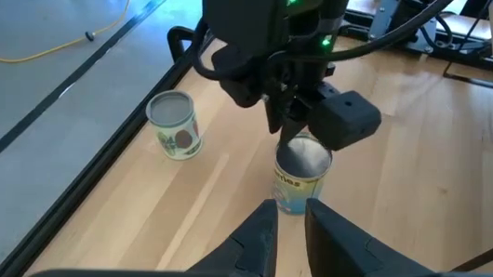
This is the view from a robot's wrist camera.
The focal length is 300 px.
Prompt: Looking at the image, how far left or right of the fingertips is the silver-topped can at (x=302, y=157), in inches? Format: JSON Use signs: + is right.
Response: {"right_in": 1.5}

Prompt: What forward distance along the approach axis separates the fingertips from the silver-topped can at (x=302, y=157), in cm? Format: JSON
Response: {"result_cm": 23.5}

